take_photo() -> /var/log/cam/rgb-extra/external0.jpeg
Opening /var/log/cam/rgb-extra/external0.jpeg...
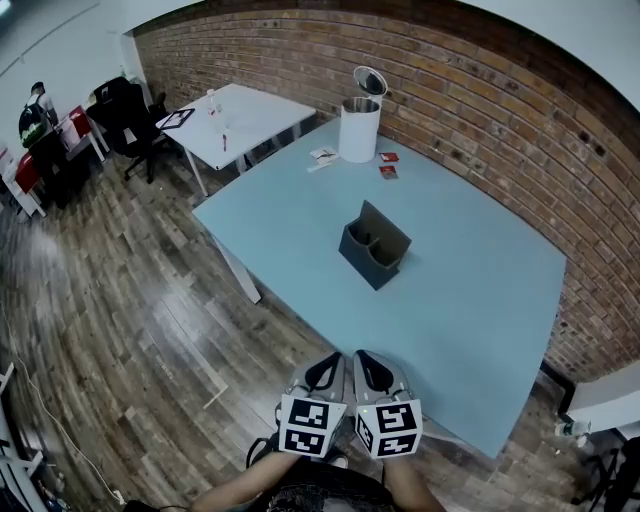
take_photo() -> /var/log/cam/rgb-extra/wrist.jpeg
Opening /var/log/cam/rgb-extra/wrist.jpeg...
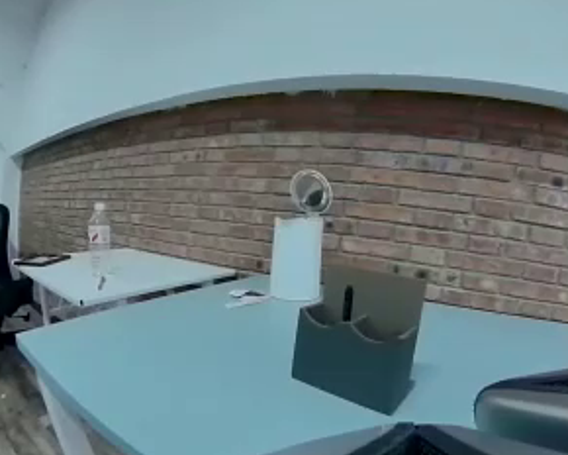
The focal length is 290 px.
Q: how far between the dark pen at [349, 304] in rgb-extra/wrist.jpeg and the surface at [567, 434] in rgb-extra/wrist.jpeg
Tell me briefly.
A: Estimated: 30.9 cm.
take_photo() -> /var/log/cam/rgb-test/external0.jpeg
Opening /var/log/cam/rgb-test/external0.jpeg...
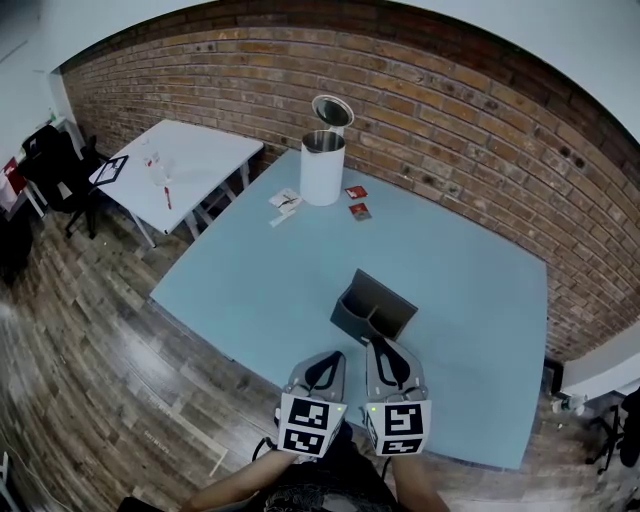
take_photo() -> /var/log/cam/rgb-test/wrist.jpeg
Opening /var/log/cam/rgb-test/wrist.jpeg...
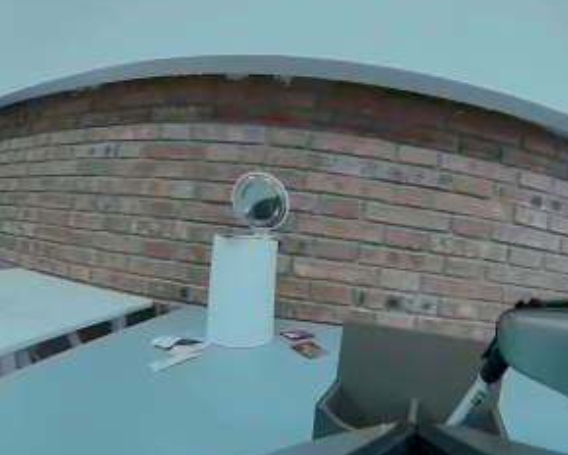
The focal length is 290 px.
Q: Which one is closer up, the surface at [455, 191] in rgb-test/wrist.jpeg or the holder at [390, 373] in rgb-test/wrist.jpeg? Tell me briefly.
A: The holder at [390, 373] in rgb-test/wrist.jpeg, by the look of it.
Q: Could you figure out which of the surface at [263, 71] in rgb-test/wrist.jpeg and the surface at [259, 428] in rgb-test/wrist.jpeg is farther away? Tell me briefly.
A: The surface at [263, 71] in rgb-test/wrist.jpeg, I'd say.
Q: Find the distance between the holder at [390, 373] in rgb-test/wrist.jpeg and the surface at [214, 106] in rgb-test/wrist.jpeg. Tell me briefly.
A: ~87.5 cm
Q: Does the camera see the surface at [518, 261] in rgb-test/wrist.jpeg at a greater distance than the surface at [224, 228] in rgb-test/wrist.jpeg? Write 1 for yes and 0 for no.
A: 0
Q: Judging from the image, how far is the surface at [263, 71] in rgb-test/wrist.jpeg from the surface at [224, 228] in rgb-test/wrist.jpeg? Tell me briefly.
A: That's roughly 42.7 cm.
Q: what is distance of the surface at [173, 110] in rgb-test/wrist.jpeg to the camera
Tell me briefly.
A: About 94.2 cm from the camera.
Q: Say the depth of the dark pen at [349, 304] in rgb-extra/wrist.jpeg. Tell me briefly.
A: Approximately 34.6 cm.
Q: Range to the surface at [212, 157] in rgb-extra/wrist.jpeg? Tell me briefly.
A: About 127.8 cm from the camera.
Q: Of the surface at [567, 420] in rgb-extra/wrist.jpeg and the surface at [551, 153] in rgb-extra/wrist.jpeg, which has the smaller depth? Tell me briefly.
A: The surface at [567, 420] in rgb-extra/wrist.jpeg is closer.
